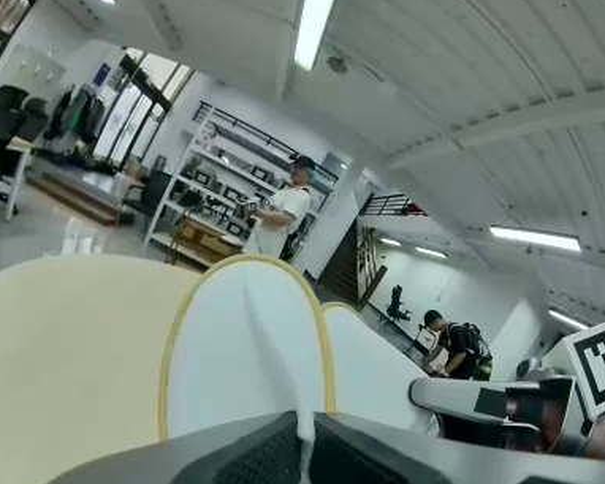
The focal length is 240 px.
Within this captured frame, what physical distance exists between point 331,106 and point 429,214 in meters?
2.439

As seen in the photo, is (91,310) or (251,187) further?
(251,187)

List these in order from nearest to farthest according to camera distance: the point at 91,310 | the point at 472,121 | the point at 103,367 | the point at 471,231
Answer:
the point at 103,367, the point at 91,310, the point at 472,121, the point at 471,231

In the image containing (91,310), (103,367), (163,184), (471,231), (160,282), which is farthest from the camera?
(471,231)

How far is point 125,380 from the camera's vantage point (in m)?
0.260

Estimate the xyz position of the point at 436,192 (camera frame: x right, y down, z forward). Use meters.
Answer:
(2.252, -0.921, 3.846)

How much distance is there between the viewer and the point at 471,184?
2.952m

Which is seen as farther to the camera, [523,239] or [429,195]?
[429,195]

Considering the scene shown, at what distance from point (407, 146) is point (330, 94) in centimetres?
124.6

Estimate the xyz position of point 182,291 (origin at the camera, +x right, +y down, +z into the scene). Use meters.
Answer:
(-0.348, 0.134, 0.642)

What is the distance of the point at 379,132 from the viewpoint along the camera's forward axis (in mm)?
3290

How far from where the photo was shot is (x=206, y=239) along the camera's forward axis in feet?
10.039

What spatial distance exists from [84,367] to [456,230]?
5090mm

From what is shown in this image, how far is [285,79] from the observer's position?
9.752ft

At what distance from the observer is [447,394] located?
143 millimetres

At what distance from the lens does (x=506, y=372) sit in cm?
322.9

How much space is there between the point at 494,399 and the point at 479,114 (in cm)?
265.9

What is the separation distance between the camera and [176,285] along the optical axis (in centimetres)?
65.5

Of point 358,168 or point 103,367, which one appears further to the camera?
point 358,168

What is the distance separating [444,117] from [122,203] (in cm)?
395.7

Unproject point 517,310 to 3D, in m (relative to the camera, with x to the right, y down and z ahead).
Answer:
(3.994, 1.068, 3.421)

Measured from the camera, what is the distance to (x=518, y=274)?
3725 millimetres

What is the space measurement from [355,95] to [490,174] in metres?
1.853
